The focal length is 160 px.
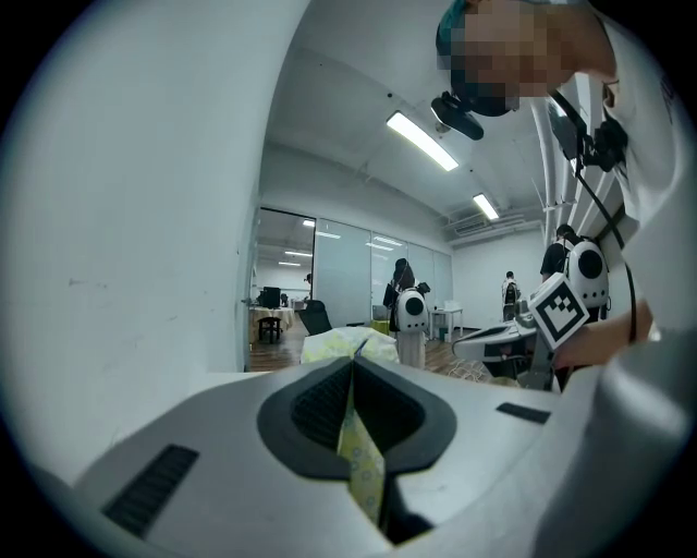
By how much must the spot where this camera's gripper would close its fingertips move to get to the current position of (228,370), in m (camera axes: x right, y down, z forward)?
(-0.789, 0.544, 0.722)

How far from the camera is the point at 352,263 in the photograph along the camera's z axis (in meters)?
2.734

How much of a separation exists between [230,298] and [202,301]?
25.80 inches

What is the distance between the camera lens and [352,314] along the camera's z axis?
262.5 centimetres

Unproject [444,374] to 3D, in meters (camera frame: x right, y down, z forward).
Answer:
(1.345, 1.346, 1.886)

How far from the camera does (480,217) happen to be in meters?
3.483

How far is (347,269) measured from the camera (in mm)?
2683

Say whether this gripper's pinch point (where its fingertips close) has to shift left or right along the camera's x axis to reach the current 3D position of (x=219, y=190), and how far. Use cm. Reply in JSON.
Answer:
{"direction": "left", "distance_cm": 52.6}

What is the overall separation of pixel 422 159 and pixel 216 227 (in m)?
3.013

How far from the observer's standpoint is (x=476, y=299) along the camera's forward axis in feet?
13.228

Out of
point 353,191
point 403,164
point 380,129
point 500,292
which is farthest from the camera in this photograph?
point 500,292

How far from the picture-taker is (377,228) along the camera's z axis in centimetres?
308.5

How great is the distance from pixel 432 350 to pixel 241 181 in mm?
3767

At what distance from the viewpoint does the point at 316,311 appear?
2.085m

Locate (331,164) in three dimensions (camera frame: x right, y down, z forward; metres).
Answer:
(-0.309, -2.096, 2.623)

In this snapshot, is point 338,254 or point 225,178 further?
point 338,254

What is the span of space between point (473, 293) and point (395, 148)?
4.358m

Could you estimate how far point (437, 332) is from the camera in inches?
146.94

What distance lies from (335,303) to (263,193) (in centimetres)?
199.1

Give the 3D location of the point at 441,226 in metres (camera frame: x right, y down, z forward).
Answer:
(2.821, -1.579, 4.424)

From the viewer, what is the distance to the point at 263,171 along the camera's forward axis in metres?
2.044

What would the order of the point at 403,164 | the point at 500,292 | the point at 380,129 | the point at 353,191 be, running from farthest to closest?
the point at 500,292
the point at 353,191
the point at 403,164
the point at 380,129

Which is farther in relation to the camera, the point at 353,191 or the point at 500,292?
the point at 500,292

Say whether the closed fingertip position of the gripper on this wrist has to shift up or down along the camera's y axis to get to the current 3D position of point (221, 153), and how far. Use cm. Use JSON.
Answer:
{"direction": "up", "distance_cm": 50.0}

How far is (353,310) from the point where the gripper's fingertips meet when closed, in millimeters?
2581

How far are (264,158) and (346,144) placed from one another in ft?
4.273

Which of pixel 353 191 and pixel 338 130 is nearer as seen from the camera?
pixel 338 130
